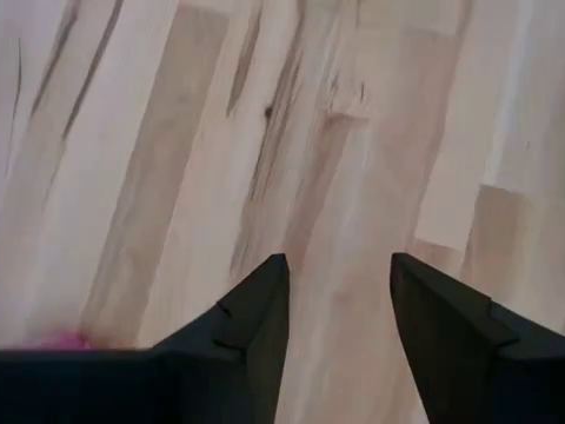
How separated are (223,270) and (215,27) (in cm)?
19.3

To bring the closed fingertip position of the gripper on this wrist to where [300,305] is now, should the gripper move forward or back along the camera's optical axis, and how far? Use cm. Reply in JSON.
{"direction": "forward", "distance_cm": 17.7}

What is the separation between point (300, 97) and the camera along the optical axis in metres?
0.299

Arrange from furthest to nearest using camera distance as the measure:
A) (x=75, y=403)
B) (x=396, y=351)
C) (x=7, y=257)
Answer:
(x=7, y=257) > (x=396, y=351) > (x=75, y=403)

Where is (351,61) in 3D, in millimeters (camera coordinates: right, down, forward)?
(55, -119, 299)

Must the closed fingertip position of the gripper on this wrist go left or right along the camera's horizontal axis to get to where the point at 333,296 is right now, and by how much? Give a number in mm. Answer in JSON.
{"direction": "right", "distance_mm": 22}

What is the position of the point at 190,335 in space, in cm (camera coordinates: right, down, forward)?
(-1.5, 2.0, 6.4)

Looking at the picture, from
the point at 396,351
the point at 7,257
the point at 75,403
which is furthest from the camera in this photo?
the point at 7,257

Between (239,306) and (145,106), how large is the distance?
0.895 ft

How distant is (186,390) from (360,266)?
0.258m

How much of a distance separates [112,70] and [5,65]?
0.287 feet

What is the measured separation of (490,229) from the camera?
0.281 metres

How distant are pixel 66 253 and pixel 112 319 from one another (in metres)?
0.062

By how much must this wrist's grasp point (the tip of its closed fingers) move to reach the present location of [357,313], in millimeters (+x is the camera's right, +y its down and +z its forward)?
(39, 58, 173)

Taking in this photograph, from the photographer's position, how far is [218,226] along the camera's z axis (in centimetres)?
29.4

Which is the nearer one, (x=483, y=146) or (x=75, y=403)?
(x=75, y=403)

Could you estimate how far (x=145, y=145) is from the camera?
30.3cm

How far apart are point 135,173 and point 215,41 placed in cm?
12.2

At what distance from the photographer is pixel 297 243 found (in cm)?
28.9

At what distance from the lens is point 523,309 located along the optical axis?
10.79 inches

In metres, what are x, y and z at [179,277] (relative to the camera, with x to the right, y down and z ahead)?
(-0.077, 0.049, 0.293)

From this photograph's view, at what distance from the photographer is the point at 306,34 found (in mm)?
303

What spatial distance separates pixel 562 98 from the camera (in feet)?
0.937

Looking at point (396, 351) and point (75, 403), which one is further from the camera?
point (396, 351)

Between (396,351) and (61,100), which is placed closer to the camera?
(396,351)

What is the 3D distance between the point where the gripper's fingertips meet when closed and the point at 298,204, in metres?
0.185

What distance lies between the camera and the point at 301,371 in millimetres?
281
